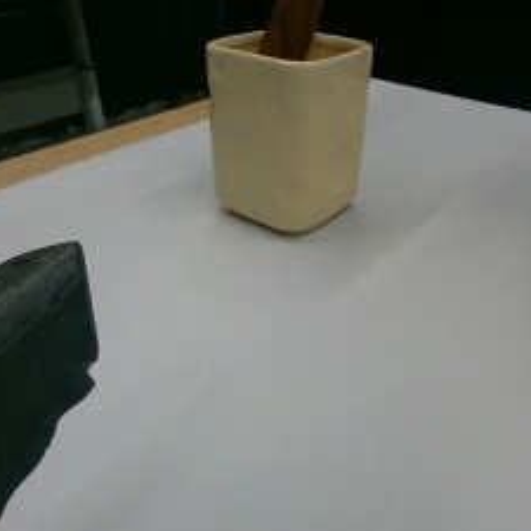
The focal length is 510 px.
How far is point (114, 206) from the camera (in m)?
0.367
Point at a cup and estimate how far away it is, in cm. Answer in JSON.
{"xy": [286, 112], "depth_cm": 28.8}
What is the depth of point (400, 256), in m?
0.326
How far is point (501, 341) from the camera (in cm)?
26.5
